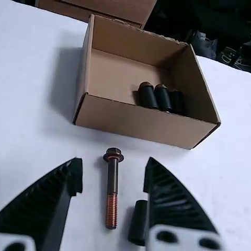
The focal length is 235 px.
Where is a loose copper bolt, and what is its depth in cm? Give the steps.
Location: (112, 191)
Edges: (113, 147), (113, 229)
Span in the image = 229 − 147 = 82 px
Physical span ≈ 7.6 cm
Distance = focal length × physical span / span in the image = 235 × 7.6 / 82 = 21.8 cm
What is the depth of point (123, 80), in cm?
33.1
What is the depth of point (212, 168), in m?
0.28
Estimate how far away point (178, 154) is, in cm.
28.3
